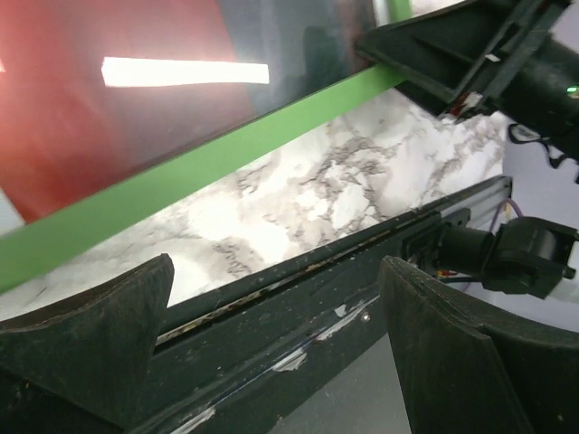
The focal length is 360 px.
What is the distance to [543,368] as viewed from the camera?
0.175 feet

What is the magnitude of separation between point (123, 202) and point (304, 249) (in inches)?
6.47

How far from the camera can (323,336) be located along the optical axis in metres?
0.344

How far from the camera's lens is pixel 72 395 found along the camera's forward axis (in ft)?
0.264

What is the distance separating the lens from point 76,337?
3.23 inches

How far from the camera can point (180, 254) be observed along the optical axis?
22.6 centimetres

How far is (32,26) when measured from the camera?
6.12 inches

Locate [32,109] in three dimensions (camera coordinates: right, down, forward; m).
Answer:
(-0.119, -0.051, 0.160)

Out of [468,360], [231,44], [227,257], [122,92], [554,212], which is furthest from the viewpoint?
[554,212]

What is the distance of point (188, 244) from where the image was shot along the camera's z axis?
0.229 meters

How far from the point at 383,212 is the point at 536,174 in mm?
454

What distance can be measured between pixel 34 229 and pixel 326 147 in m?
0.218

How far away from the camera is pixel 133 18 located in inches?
7.16

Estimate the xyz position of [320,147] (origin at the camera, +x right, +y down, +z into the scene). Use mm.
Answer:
(24, -62, 301)

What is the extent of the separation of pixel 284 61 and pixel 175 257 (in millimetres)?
155

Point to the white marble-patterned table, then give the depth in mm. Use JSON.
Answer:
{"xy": [362, 181], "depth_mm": 351}

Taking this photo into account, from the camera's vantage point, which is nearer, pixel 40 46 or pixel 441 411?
pixel 441 411

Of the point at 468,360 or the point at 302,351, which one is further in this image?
the point at 302,351
